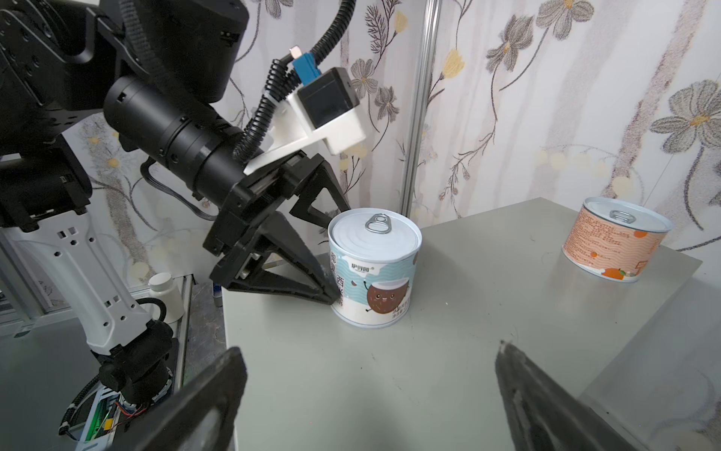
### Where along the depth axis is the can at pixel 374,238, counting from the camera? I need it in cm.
It's about 19.6cm away.

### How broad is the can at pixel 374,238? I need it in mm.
About 64mm, judging by the image.

